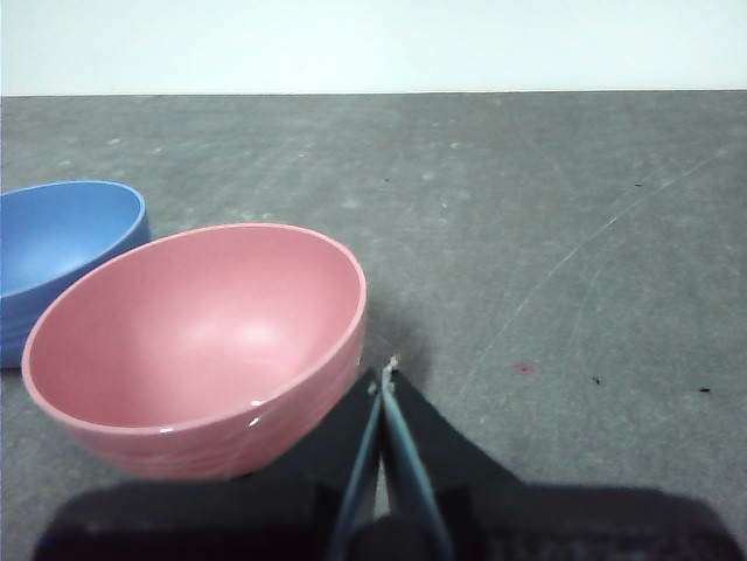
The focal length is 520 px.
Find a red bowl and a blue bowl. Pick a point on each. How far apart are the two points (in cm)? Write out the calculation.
Red bowl: at (203, 350), depth ~ 29.6 cm
Blue bowl: at (68, 227), depth ~ 38.2 cm
Gap in the image plane ~ 14.8 cm
Depth gap = 38.2 - 29.6 = 8.6 cm
Straight-line distance = sqrt(gap in the image plane**2 + depth gap**2) = sqrt(14.8**2 + 8.6**2) = 17.1 cm
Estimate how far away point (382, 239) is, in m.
0.426
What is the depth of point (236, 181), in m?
0.540
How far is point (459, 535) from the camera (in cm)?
6.3
